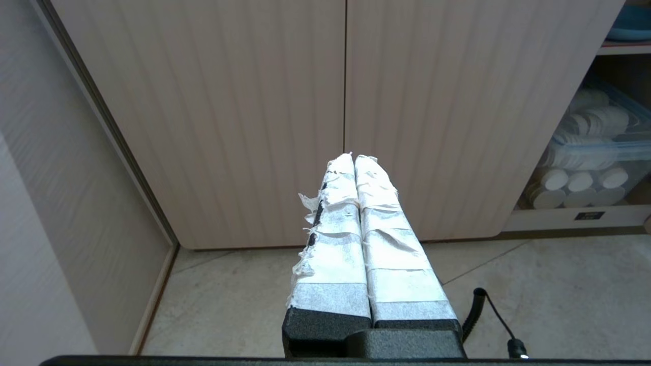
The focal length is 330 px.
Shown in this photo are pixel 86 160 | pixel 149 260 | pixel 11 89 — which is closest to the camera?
pixel 11 89

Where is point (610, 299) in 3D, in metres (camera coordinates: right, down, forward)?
(0.686, 0.271, 0.790)

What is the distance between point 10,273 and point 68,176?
17.4 centimetres

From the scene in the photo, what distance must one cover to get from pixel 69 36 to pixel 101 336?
1.760ft

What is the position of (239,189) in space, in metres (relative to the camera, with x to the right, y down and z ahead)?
(-0.191, 0.005, 0.729)

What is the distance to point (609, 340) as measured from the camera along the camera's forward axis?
725 mm

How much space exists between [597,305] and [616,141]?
1.285 ft

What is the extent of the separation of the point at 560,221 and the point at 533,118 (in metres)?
0.411

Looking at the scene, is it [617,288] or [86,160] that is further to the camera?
[617,288]

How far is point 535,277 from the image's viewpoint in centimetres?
84.1

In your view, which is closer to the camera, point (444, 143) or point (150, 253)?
point (444, 143)

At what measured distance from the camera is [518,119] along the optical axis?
0.621 metres

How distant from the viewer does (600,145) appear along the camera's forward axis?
0.752 m

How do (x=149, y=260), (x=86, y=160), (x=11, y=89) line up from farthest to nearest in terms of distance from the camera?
(x=149, y=260)
(x=86, y=160)
(x=11, y=89)

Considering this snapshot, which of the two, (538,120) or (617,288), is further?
(617,288)

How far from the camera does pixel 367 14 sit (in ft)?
1.587

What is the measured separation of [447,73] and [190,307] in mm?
768

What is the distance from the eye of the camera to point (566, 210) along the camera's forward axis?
85.4cm

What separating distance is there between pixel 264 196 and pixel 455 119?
0.427 m

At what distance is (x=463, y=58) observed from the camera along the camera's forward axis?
53.6 cm

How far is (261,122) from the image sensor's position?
607mm

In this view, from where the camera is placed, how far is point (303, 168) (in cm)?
68.8

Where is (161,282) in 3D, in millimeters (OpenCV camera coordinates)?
(-416, 241, 826)
